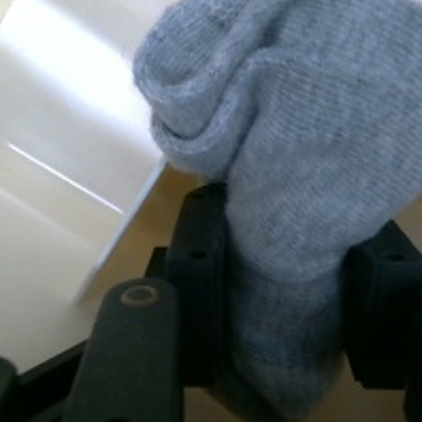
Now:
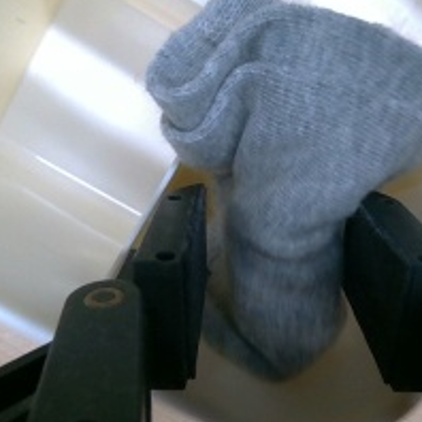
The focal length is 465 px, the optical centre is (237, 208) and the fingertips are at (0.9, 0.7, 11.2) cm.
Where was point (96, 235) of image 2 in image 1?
[73, 240]
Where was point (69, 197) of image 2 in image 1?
[43, 191]
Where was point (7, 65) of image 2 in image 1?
out of view
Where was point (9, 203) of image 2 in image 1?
out of view
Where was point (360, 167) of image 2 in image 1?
[397, 187]
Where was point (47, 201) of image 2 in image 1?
[15, 196]
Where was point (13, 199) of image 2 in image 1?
out of view
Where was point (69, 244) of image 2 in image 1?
[36, 253]
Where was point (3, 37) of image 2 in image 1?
out of view
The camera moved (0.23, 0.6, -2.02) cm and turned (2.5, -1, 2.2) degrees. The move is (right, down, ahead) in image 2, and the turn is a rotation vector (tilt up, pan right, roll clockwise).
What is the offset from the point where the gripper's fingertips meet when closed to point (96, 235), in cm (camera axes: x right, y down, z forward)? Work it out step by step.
In image 1: (73, 240)
Lens distortion: small
With the camera's turn undone = (73, 240) rotated by (-2.5, 1, -2.2) degrees = (83, 266)
Parallax in y = 266 − 235 = 31 px
Pixels from centre = 266 − 208 = 58 px
Depth = (focal length × move down − pixels from centre × move ahead) / parallax = (465 × 0.6 − 58 × (-2.02)) / 31 = (279 − (-117.16)) / 31 = 396.16 / 31 = 12.8 cm
Right of the camera = (x − centre x) × depth / focal length = (96 − 237) × 12.8 / 465 = -3.9 cm
Down from the camera = (y − centre y) × depth / focal length = (235 − 208) × 12.8 / 465 = 0.7 cm
From the fingertips = (right, down, depth) − fingertips = (-3.9, 0.7, 12.8) − (0.9, 0.7, 11.2) = (-4.8, 0.0, 1.6) cm
If I closed now, would that point be between the fingertips? maybe
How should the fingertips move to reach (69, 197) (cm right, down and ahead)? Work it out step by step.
In image 1: (43, 191)
Lens distortion: small
With the camera's turn undone = (43, 191) rotated by (-2.5, 1, -2.2) degrees = (52, 219)
Parallax in y = 219 − 197 = 22 px
Pixels from centre = 219 − 208 = 11 px
Depth = (focal length × move down − pixels from centre × move ahead) / parallax = (465 × 0.6 − 11 × (-2.02)) / 22 = (279 − (-22.22)) / 22 = 301.22 / 22 = 13.7 cm
Right of the camera = (x − centre x) × depth / focal length = (69 − 237) × 13.7 / 465 = -4.9 cm
Down from the camera = (y − centre y) × depth / focal length = (197 − 208) × 13.7 / 465 = -0.3 cm
From the fingertips = (right, down, depth) − fingertips = (-4.9, -0.3, 13.7) − (0.9, 0.7, 11.2) = (-5.8, -1.0, 2.5) cm
If I closed now, would that point be between the fingertips? no
